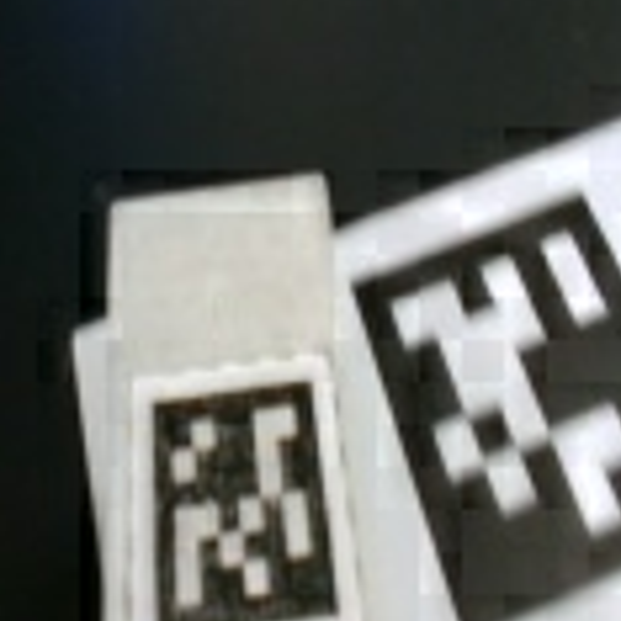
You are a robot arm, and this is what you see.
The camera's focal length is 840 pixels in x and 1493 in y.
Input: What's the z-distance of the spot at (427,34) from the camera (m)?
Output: around 0.195 m
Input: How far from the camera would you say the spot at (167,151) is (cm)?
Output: around 17.6 cm
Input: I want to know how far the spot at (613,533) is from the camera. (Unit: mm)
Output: around 140 mm
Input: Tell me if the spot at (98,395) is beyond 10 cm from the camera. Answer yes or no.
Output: yes
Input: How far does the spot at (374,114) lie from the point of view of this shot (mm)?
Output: around 183 mm
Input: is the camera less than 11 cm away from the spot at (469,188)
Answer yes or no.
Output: no
